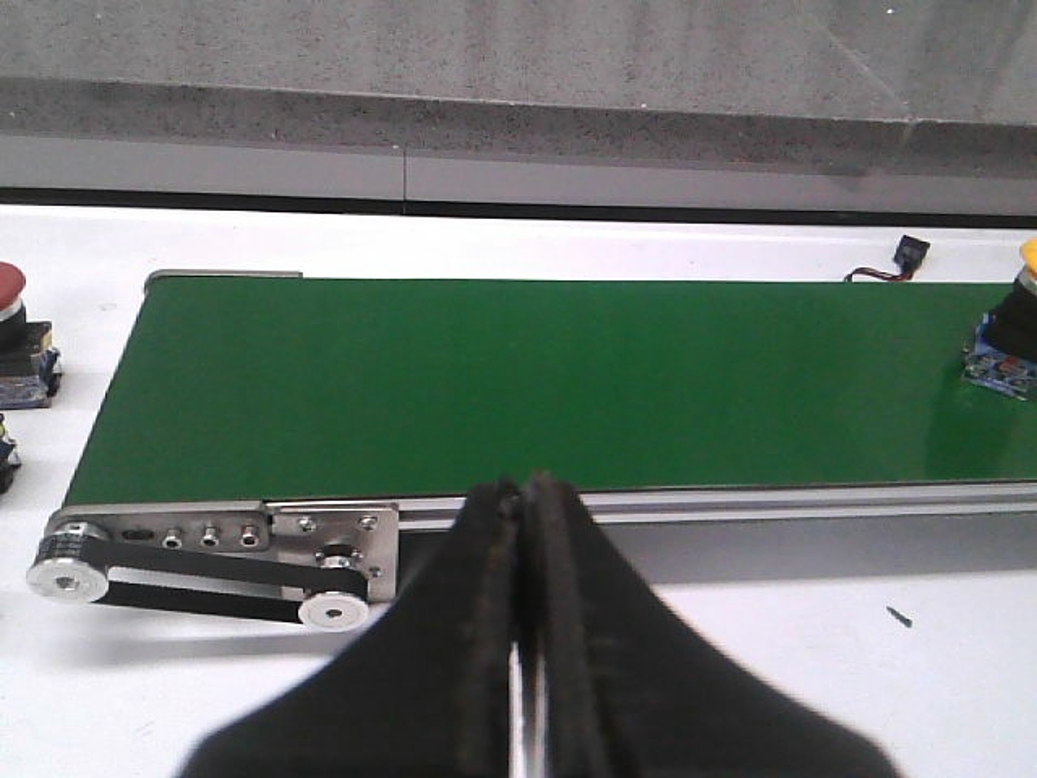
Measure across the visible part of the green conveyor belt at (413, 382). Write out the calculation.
Real span ≈ 41.1 cm
Edge pixels: (109, 391), (958, 368)
Span in pixels = sqrt((958 - 109)^2 + (391 - 368)^2) = 849 px
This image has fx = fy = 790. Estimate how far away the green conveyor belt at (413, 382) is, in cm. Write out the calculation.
Distance from the camera = focal length * real span / span in pixels = 790 * 41.1 / 849 = 38.2 cm
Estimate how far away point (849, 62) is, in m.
0.668
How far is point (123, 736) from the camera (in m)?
0.310
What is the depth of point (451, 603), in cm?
8.0
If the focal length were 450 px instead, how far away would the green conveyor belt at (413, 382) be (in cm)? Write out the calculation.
Distance from the camera = focal length * real span / span in pixels = 450 * 41.1 / 849 = 21.8 cm
